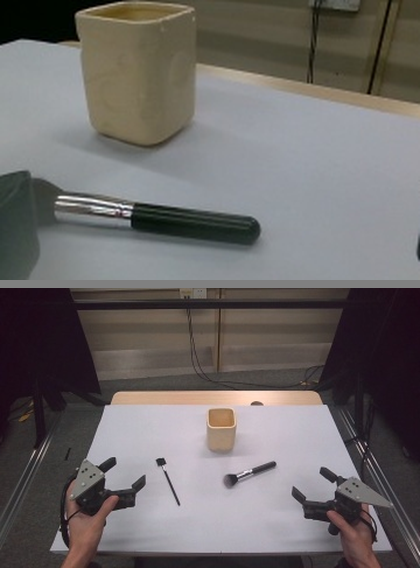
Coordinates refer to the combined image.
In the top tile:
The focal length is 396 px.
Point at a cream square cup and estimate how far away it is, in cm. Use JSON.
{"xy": [137, 70], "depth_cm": 31.0}
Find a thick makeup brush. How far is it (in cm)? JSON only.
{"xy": [159, 217], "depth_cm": 25.0}
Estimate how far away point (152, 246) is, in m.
0.25
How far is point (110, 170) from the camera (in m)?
0.32
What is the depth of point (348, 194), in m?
0.29
